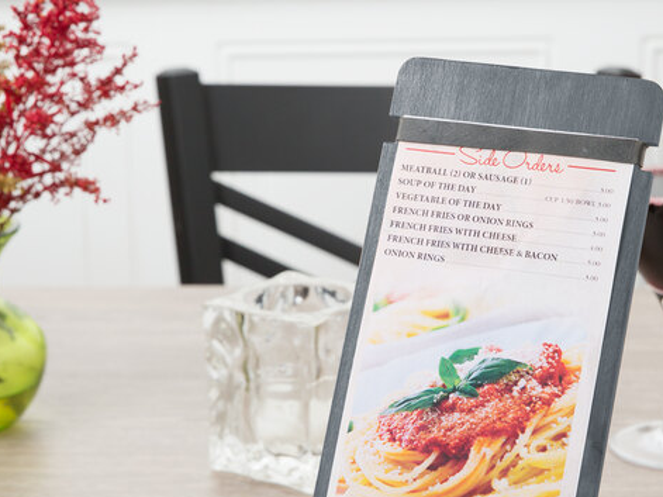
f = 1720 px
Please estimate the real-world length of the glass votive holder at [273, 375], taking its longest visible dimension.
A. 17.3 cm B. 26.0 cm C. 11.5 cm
C.

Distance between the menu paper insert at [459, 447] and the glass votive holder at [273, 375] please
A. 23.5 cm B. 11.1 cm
A.

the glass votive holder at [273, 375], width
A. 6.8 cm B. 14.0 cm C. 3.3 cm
A.

